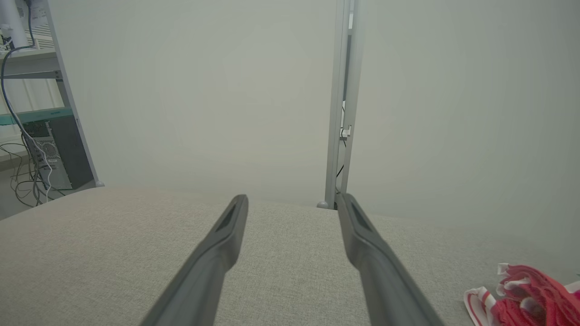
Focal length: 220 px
1. Which is closer to the camera if you compare the spot at (117, 56) and the spot at (526, 214)? Use a full sentence.
Between the spot at (117, 56) and the spot at (526, 214), the one more in the foreground is the spot at (526, 214).
2. need distance the spot at (477, 203) to the spot at (489, 295)
No need to be exact. Use a full sentence.
From the spot at (477, 203) to the spot at (489, 295) it is 56cm.
3. how far is it the spot at (234, 152) to the spot at (317, 75)
No need to be exact. Use a full sentence.
The direct distance between the spot at (234, 152) and the spot at (317, 75) works out to 36cm.
4. Looking at this photo, is the spot at (489, 295) or the spot at (317, 75) farther from where the picture was taken? Use a full sentence.
Of the spot at (489, 295) and the spot at (317, 75), the more remote from the camera is the spot at (317, 75).
5. Compute the depth of the spot at (324, 44) in camera coordinates. No need to be exact. Use a full sentence.
The distance between the lens and the spot at (324, 44) is 60cm.
6. I'm wondering how far the spot at (117, 56) is from the spot at (526, 214). No need to be exact. Use a full sentence.
The real-world distance between the spot at (526, 214) and the spot at (117, 56) is approximately 137cm.
7. How far away from the viewer does the spot at (234, 152) sit? No need to be exact. Use a full sentence.
The spot at (234, 152) lies at roughly 76cm from the camera.
8. camera to the spot at (477, 203) distance pls
No need to be exact. Use a full sentence.
The spot at (477, 203) lies at roughly 65cm from the camera.
